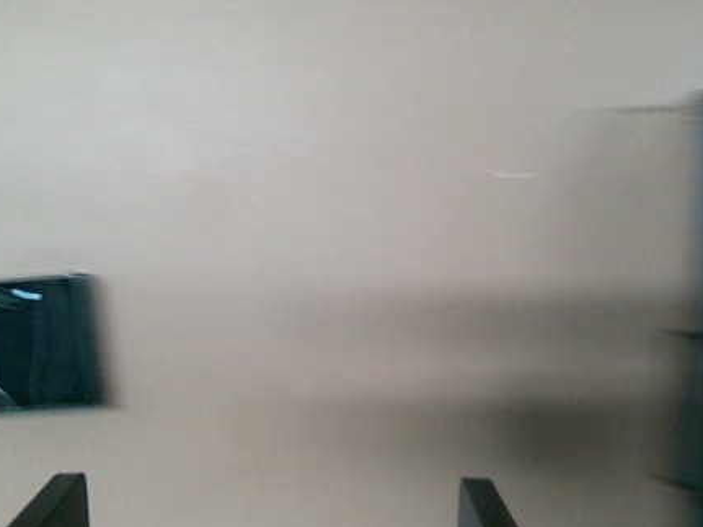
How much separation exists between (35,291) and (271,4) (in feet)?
0.73

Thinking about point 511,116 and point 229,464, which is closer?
point 511,116

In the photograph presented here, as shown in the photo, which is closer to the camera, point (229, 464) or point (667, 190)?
point (667, 190)

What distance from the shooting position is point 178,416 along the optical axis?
383mm

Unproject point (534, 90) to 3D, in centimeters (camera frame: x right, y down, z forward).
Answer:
(10.2, -9.7, 35.9)

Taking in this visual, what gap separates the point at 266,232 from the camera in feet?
1.22

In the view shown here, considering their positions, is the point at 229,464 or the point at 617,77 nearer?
the point at 617,77

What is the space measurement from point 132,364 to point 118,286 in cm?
4.9

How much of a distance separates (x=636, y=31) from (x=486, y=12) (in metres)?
0.08

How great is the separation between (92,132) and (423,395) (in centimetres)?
25.2

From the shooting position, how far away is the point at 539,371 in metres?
0.37

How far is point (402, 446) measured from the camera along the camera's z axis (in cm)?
38.0

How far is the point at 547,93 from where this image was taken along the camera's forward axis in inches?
14.12

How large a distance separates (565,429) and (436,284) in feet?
0.37

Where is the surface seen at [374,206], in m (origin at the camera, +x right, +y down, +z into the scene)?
(0.013, -0.033, 0.368)

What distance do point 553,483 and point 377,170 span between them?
21.2cm

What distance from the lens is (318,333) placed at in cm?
37.6

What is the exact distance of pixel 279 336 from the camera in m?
0.38

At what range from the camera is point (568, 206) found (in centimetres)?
36.3

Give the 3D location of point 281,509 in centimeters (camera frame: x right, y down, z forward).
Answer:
(-4.3, 15.2, 38.6)

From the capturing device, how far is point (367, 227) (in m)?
0.37
